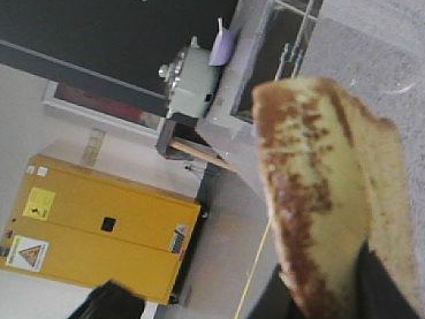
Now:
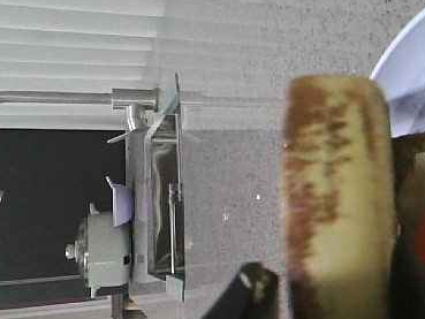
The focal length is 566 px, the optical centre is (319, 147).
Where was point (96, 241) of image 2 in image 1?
[188, 71]
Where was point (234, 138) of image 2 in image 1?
[393, 18]
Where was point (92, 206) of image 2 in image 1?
[195, 39]
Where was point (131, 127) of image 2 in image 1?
out of view
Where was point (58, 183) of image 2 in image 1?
[171, 7]
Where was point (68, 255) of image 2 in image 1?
[161, 73]
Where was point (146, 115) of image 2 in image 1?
out of view
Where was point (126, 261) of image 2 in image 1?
[207, 99]
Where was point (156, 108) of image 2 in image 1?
out of view
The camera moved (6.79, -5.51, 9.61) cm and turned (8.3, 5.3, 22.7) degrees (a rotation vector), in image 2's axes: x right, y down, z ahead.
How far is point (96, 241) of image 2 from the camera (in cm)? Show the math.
Same point in image 1: (188, 71)
Lens distortion: small
Without the rotation = (188, 71) rotated by (-8.3, -5.3, -22.7) degrees = (129, 219)
Shift in x = 129 - 96 = 33 px
Pixels from centre = 129 - 319 = -190 px
Depth = (focal length * move right - pixels from centre * move ahead) / shift = (566 * 6.79 - (-190) * 9.61) / 33 = (3843.14 - (-1825.9)) / 33 = 5669.04 / 33 = 171.8 cm
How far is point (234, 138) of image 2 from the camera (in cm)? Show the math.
Same point in image 1: (393, 18)
Lens distortion: small
Without the rotation = (393, 18) rotated by (-8.3, -5.3, -22.7) degrees = (302, 93)
Shift in x = 302 - 234 = 68 px
Pixels from centre = 302 - 319 = -17 px
Depth = (focal length * move right - pixels from centre * move ahead) / shift = (566 * 6.79 - (-17) * 9.61) / 68 = (3843.14 - (-163.37)) / 68 = 4006.51 / 68 = 58.9 cm
